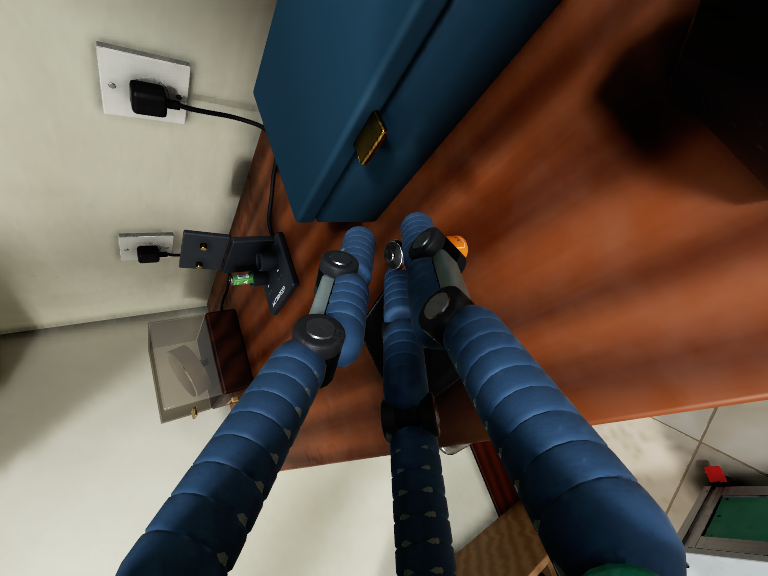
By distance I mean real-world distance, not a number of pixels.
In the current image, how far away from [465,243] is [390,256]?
0.05 metres

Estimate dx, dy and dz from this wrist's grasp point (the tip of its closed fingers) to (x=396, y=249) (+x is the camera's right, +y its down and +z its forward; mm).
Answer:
(2, -5, 1)

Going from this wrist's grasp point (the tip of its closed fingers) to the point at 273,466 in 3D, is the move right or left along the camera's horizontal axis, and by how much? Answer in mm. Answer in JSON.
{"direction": "left", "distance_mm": 26}

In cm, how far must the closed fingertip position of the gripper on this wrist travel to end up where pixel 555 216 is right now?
9.8

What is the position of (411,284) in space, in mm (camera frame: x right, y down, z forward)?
(9, -1, 118)

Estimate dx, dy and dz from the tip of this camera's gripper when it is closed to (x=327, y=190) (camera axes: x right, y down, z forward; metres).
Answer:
(-0.044, -0.056, 0.086)

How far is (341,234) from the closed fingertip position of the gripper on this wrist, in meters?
0.22

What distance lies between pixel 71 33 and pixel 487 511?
57.46 inches

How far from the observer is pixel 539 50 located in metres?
0.19

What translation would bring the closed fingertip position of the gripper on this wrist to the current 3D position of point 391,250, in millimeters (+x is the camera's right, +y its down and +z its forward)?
(0, -5, 4)

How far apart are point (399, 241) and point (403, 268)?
13 millimetres

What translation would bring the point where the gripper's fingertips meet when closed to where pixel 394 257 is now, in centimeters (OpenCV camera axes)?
(0.1, -0.1, 0.2)

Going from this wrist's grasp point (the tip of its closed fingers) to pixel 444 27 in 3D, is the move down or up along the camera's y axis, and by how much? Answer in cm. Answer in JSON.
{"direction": "up", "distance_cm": 11.0}

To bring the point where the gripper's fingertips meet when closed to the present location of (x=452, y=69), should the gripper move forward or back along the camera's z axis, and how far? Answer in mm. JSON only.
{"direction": "forward", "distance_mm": 26}

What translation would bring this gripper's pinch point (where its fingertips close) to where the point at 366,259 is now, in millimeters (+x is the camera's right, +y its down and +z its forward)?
(-11, 2, -21)

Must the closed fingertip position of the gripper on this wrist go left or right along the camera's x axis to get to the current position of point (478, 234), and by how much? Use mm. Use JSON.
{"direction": "right", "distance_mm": 59}

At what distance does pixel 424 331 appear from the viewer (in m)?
0.10

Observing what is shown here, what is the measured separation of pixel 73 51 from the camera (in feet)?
1.16

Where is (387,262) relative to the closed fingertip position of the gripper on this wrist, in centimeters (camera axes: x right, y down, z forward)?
(-0.2, 0.1, 0.8)

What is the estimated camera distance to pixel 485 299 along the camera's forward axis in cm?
23.7
